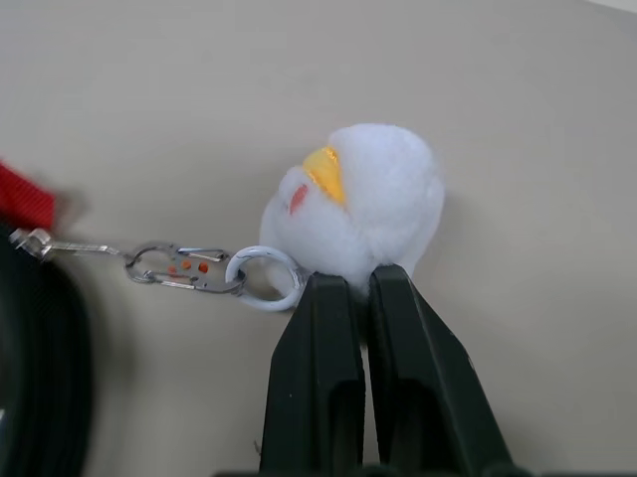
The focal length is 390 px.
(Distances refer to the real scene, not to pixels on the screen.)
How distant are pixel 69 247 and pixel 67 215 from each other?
0.046 feet

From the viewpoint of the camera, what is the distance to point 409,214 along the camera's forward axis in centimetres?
9.3

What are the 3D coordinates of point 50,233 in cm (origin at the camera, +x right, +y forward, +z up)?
(-8.5, 12.5, 0.2)

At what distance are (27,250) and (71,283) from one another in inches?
0.59

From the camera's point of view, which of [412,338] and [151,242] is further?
[151,242]

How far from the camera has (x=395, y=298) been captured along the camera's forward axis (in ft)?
0.245

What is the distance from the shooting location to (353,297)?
8.5 centimetres

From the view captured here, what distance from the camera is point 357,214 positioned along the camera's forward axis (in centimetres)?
9.0

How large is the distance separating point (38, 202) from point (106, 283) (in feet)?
0.114

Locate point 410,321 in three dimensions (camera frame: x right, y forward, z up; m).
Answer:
(0.017, 0.070, -0.015)

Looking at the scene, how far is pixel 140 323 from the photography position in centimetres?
11.5

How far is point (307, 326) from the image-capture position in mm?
72

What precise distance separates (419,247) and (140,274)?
0.082m

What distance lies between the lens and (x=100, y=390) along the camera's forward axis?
108mm

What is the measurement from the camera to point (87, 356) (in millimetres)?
108

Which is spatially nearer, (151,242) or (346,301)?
(346,301)

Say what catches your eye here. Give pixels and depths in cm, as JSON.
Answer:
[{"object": "small white plush charm", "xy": [363, 204], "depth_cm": 9.0}, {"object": "metal clip", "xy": [184, 271], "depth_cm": 11.8}]
